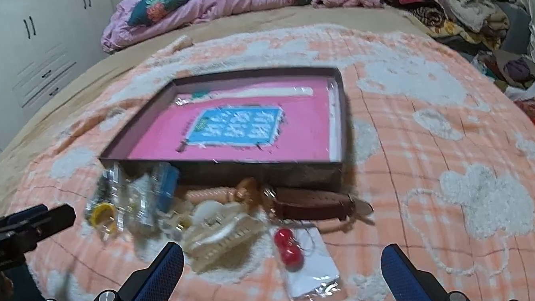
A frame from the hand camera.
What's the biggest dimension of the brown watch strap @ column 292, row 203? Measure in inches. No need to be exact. 3 inches
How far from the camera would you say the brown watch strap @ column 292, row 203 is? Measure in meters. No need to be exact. 0.21 meters
